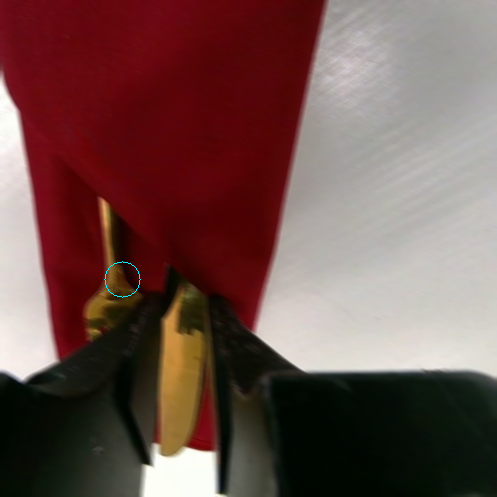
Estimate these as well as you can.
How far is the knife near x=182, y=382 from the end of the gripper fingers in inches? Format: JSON {"result_in": 1.5}
